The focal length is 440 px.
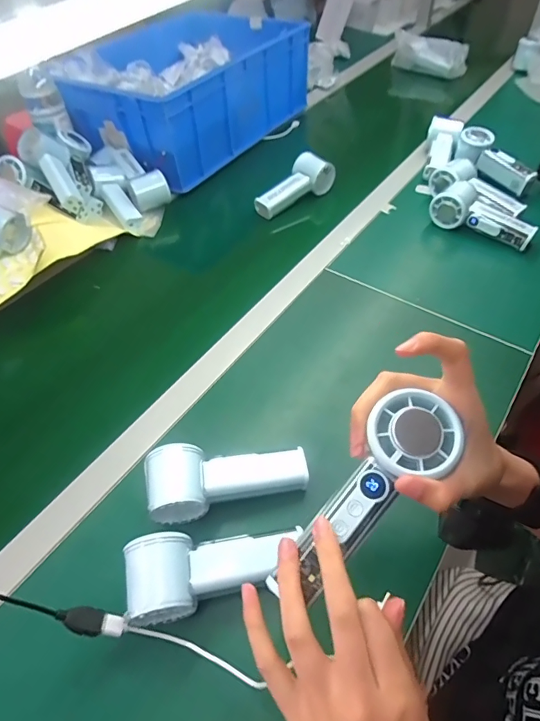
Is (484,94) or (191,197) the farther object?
(484,94)

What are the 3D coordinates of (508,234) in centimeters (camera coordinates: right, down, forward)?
(36.4, -19.2, 66.7)

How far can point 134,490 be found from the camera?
43.1 centimetres

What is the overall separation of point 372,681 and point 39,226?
68.0cm

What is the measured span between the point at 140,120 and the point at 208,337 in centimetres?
42.7

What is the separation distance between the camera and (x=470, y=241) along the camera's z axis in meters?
0.687

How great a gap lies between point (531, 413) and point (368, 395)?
103.8 cm

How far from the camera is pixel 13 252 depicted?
61.9 centimetres

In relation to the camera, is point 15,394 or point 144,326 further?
point 144,326

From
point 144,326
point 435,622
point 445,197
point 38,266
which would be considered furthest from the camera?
point 144,326

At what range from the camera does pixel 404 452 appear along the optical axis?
0.264 meters

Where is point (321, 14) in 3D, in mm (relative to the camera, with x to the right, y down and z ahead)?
(149, -993, 1257)

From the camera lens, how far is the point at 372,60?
1276 millimetres

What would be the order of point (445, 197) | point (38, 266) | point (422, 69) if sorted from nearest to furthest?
point (38, 266) < point (445, 197) < point (422, 69)

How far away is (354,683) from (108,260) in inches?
29.48

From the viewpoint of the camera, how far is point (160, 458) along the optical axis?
40.6 cm

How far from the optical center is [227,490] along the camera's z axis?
1.345 ft

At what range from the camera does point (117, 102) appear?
73.4 cm

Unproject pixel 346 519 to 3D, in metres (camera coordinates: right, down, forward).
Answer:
(0.045, 0.094, 0.260)

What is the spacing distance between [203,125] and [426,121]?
0.920 m

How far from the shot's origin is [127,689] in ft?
1.131

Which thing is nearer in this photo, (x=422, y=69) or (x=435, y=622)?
(x=435, y=622)

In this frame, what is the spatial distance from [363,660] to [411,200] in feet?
2.426
